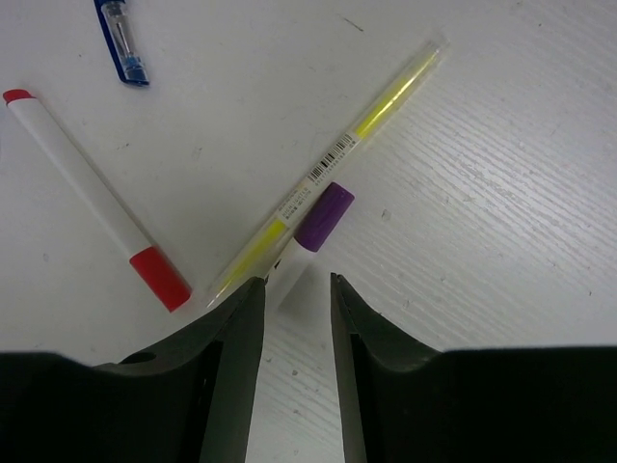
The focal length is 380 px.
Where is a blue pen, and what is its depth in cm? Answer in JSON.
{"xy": [131, 67], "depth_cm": 16.4}
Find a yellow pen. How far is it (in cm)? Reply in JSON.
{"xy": [273, 235], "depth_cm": 17.2}
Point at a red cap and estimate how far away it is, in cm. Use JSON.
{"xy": [150, 264], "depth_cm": 17.4}
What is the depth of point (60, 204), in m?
0.180
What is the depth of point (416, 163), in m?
0.166
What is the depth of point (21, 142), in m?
0.178
